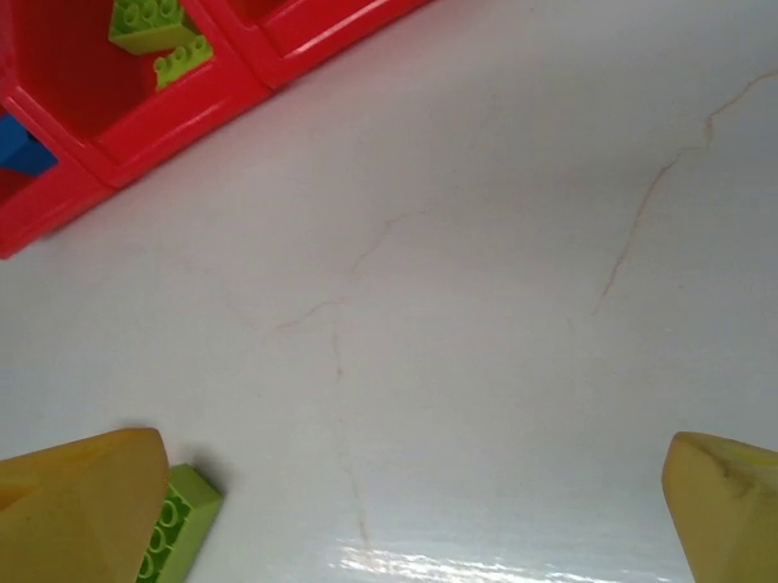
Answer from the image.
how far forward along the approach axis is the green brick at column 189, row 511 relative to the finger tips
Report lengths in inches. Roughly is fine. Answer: 4 inches
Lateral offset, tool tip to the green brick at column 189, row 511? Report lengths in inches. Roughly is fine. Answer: left 4 inches
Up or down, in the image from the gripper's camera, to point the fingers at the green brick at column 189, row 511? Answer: down
